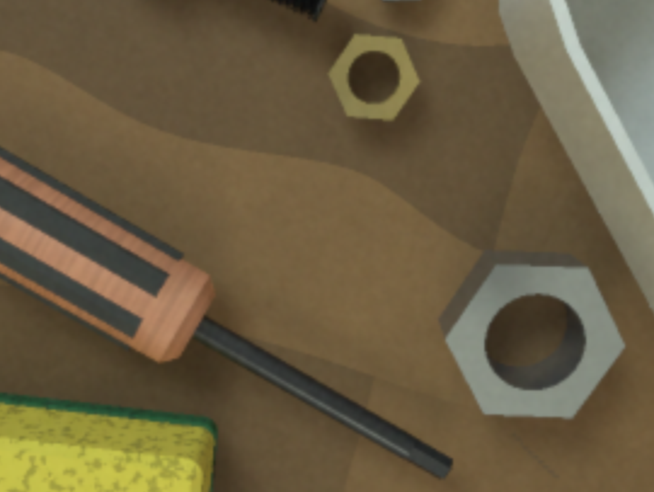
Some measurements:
How far back from the lens is the point at [320, 350] in centimetres? Answer: 21.7
Length of the straight line joining the screwdriver at [105, 272] and the nut at [551, 374] in centimetres? Answer: 9.6
What is the distance between the camera and the screwdriver at [105, 272] in centimetres? Answer: 19.3
